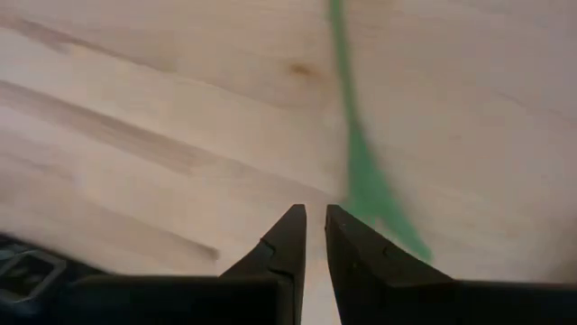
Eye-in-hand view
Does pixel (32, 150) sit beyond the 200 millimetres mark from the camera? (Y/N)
Y

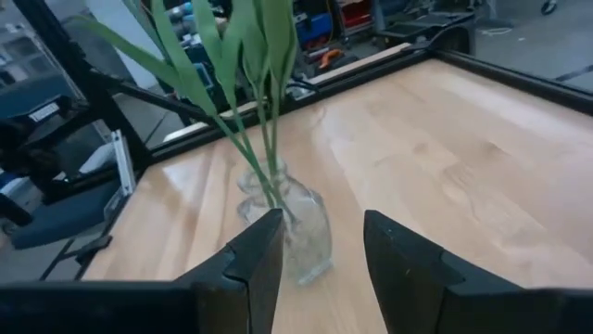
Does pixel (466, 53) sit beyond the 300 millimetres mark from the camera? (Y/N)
Y

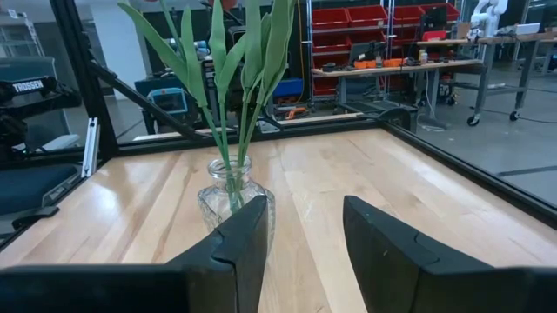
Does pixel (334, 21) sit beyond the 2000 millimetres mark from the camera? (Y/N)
Y

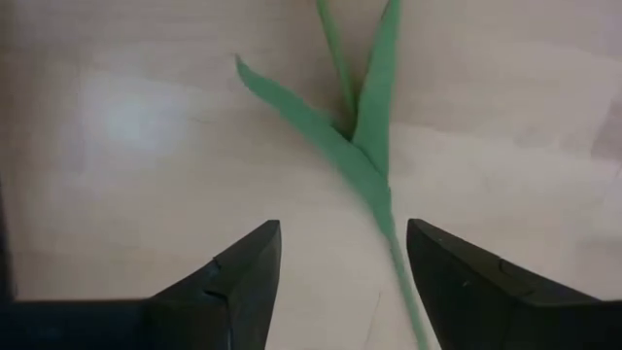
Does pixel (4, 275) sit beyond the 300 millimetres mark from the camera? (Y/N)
N

